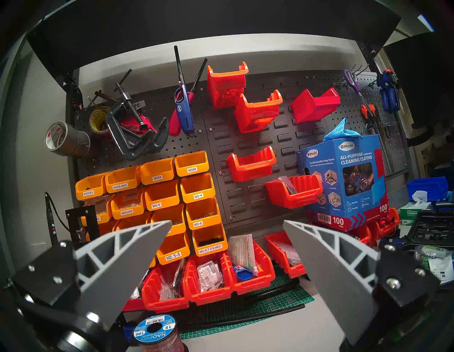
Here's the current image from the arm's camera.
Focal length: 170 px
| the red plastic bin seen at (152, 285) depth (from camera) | 389 mm. |
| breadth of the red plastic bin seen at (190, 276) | 105 mm. |
